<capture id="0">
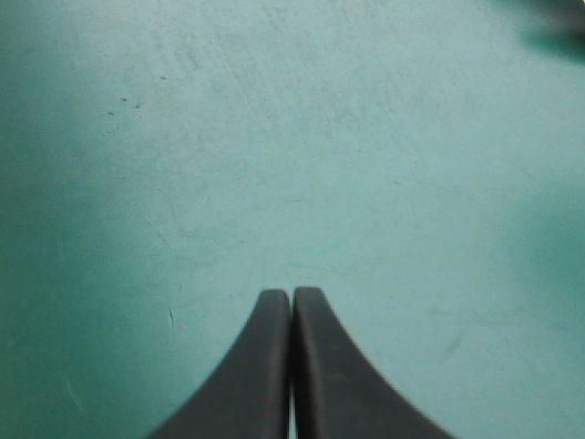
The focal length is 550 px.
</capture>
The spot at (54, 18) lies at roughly 0.369 m from the camera.
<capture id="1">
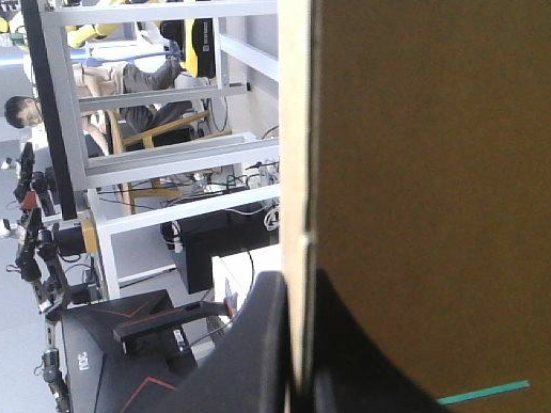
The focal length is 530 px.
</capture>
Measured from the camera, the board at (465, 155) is 0.144 m away.
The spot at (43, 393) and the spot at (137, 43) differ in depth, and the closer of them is the spot at (43, 393).
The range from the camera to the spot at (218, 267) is 1.994 m.
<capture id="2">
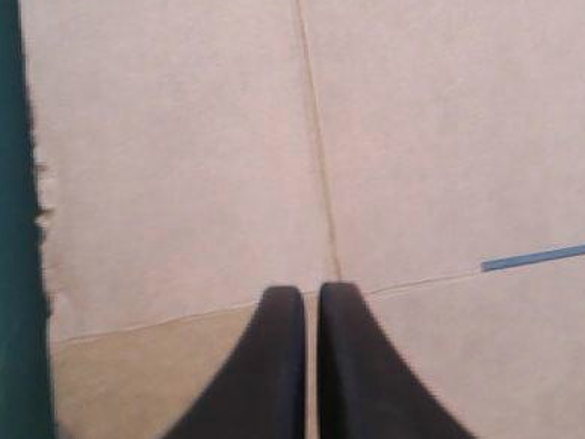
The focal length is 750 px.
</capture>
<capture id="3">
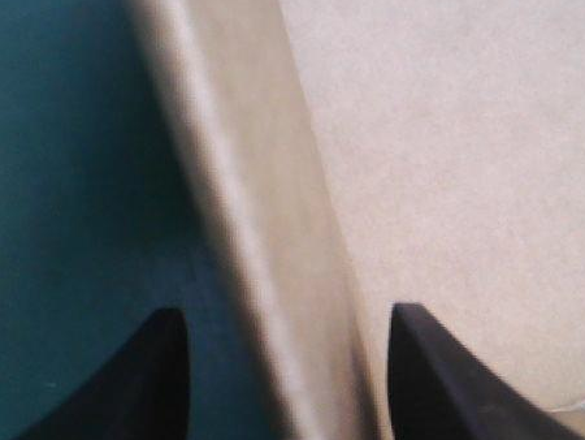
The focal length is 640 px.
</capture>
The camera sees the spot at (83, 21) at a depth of 0.154 m.
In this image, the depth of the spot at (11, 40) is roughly 0.152 m.
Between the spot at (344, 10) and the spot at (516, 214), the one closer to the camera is the spot at (344, 10).
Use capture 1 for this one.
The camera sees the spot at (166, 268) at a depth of 2.770 m.
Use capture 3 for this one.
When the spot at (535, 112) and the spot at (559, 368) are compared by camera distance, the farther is the spot at (559, 368).
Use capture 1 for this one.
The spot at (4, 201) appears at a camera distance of 3.846 m.
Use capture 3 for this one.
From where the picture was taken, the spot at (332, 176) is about 0.179 m away.
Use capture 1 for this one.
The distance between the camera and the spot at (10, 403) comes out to 2.590 m.
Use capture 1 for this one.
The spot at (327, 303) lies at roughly 0.100 m from the camera.
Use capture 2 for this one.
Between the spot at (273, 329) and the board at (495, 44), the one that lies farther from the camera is the board at (495, 44).
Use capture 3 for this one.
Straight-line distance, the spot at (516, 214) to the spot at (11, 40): 0.148 m.
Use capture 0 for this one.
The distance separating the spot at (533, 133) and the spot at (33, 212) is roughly 0.309 m.
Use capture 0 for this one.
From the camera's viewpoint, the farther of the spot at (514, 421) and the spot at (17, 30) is the spot at (17, 30).
